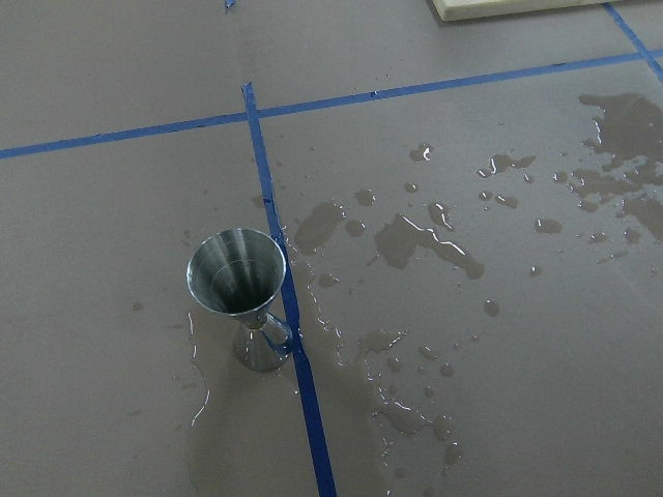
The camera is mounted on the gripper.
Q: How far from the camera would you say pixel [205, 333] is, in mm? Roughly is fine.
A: 338 millimetres.
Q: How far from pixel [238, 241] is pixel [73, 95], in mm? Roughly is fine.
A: 304 millimetres.
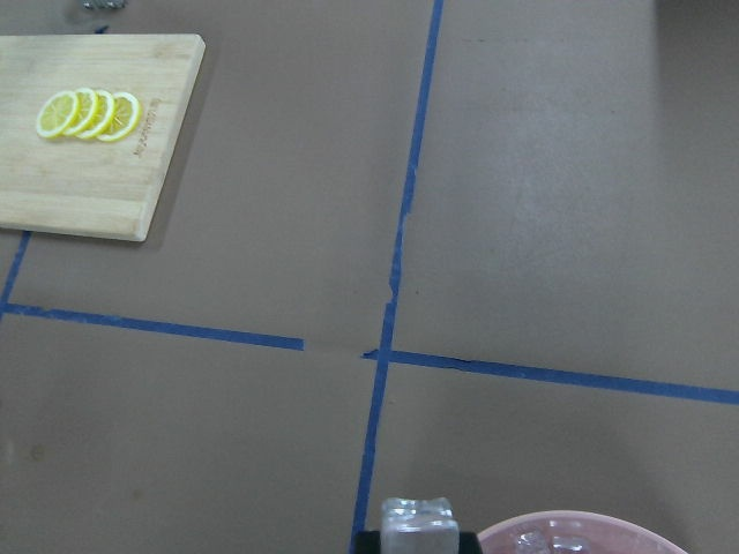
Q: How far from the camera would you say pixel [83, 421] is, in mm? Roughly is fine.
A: 483 millimetres.
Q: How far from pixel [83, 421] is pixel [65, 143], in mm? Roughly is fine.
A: 296 millimetres.
